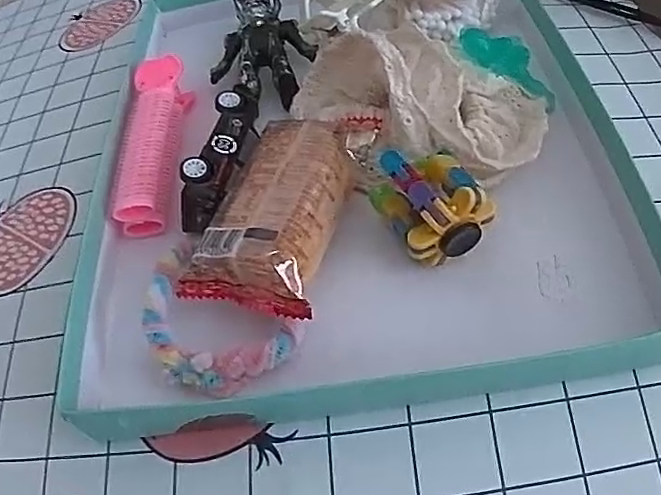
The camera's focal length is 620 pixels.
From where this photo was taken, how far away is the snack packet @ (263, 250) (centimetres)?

Maybe 21.1 cm.

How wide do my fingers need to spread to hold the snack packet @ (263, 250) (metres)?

I'd estimate 0.043 m.

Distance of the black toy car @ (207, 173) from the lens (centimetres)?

About 24.3 cm.

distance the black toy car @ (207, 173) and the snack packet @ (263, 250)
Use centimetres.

Roughly 5.7 cm in a straight line.

